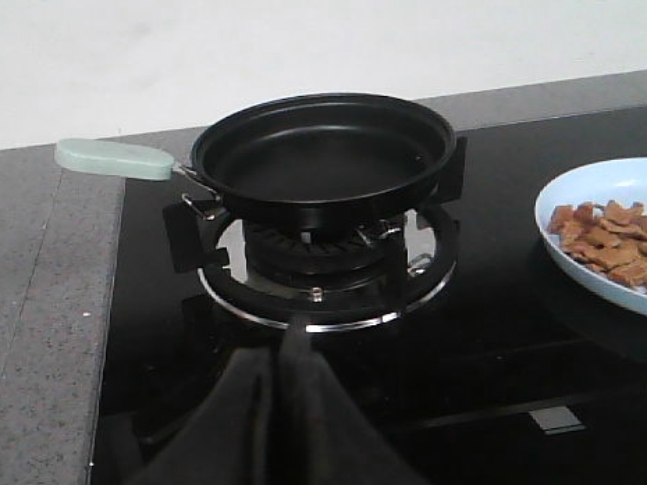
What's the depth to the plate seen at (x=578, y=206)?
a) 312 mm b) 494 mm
b) 494 mm

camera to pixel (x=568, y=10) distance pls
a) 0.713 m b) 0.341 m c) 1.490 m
a) 0.713 m

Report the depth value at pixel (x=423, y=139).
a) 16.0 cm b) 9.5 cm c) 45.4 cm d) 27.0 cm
c) 45.4 cm

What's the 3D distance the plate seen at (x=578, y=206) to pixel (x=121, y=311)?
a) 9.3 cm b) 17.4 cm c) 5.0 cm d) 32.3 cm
d) 32.3 cm

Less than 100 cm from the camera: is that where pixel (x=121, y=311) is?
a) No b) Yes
b) Yes

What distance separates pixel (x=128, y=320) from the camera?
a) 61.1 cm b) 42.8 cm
b) 42.8 cm

